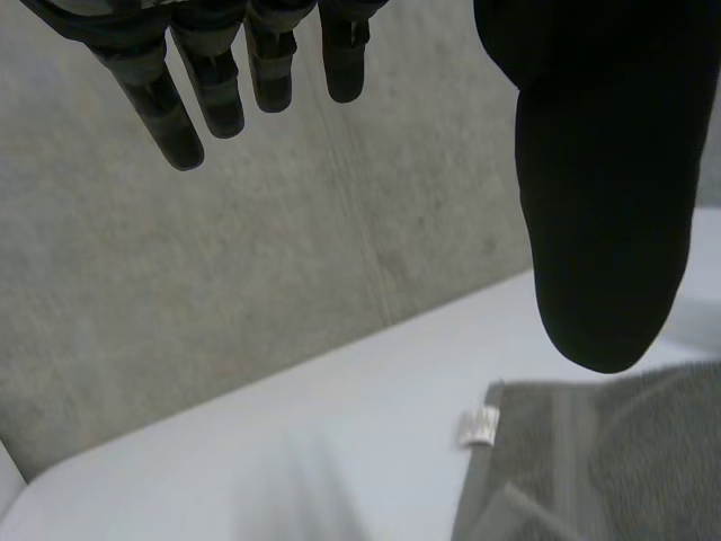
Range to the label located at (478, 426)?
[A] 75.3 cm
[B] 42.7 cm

[B]

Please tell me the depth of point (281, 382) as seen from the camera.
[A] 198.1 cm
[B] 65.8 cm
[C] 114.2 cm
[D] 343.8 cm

[B]

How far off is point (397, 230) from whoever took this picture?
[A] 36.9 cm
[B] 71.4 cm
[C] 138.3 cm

[B]

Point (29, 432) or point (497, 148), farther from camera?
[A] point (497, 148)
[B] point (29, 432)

[A]

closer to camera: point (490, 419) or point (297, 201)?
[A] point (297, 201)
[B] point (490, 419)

[B]

